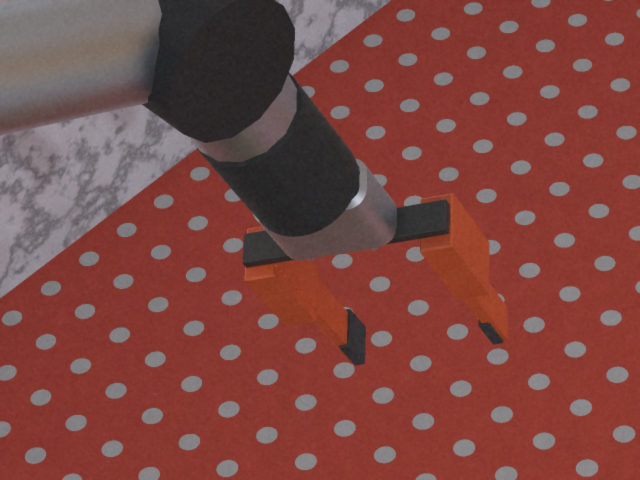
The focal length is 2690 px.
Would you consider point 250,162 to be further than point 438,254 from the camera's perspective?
No

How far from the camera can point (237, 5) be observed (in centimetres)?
114.2

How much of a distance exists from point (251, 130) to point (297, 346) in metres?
0.59

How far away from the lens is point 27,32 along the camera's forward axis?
1.10 metres

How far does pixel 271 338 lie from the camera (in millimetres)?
1796

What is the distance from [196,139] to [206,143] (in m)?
0.05

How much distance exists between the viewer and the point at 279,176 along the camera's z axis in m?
1.24

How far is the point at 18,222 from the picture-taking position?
1.83 meters

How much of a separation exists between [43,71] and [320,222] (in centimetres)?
21.6

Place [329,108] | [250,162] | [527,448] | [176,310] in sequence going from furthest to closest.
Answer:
1. [329,108]
2. [176,310]
3. [527,448]
4. [250,162]

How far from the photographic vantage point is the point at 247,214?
1.88 meters

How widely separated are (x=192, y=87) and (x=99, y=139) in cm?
71.6

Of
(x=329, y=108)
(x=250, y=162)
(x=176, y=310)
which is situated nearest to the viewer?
(x=250, y=162)

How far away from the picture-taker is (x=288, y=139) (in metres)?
1.23

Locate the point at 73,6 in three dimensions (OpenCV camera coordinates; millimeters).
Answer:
(-103, -97, 1125)

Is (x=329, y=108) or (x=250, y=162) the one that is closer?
(x=250, y=162)

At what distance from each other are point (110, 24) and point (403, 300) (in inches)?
27.73

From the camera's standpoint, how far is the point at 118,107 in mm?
1152

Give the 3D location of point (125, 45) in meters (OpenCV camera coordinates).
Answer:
(-0.082, -0.082, 1.131)

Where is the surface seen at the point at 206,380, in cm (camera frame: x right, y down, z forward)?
(-7.5, 9.3, 177.6)

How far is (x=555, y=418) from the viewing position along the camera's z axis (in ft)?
5.62

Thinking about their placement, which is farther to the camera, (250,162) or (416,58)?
(416,58)

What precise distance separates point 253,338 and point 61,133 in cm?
19.2
